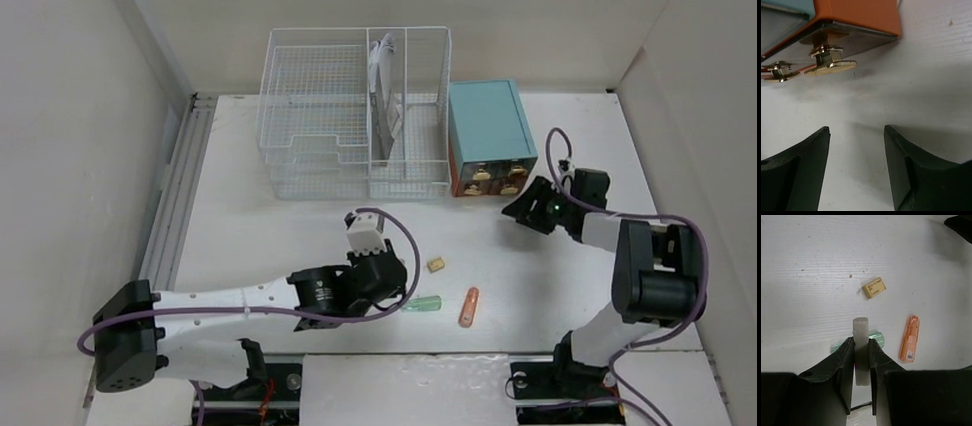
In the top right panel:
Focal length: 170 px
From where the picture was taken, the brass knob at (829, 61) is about 0.110 metres away.
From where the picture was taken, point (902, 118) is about 0.142 metres away.
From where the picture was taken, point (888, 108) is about 0.148 metres away.
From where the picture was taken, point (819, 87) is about 0.202 metres away.
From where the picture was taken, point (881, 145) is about 0.161 metres away.
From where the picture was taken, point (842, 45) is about 0.115 metres away.
